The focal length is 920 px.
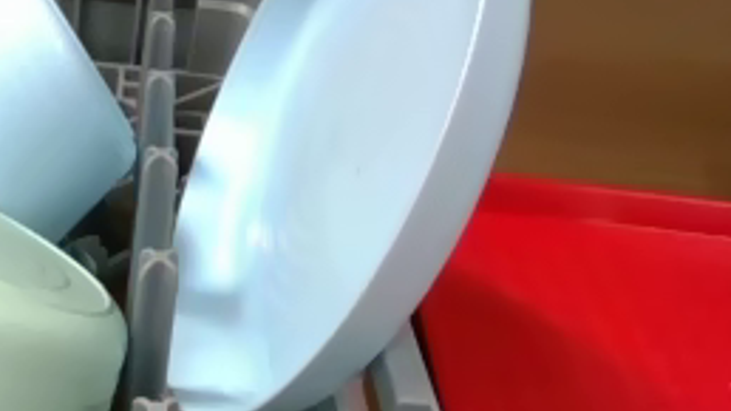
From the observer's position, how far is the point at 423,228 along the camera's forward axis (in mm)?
194

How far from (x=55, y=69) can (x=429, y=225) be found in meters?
0.14

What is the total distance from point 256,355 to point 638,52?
0.51 m

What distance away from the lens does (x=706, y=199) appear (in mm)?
537

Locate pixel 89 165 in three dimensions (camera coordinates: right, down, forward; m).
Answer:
(-0.090, -0.013, 0.293)

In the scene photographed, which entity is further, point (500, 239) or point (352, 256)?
point (500, 239)

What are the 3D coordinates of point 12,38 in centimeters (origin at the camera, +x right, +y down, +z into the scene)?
(-10.5, -4.9, 26.1)

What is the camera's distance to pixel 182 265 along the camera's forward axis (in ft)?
1.08

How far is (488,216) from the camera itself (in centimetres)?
46.7

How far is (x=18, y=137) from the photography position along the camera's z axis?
26.5 centimetres

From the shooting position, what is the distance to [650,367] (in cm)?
39.8

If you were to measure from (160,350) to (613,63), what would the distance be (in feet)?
1.66

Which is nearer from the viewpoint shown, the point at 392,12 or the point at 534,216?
the point at 392,12

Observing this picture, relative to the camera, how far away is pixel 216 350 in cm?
29.9

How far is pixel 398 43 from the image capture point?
0.944 feet

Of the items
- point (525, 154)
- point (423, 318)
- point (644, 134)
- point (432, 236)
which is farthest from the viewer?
point (644, 134)

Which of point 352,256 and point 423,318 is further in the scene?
point 423,318

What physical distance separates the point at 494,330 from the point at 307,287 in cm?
13.4

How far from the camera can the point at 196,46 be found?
484 millimetres

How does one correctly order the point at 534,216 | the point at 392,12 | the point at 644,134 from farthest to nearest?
the point at 644,134, the point at 534,216, the point at 392,12

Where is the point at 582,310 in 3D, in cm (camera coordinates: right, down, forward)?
(9.5, 4.5, 42.0)

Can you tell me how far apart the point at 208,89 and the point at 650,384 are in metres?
0.25
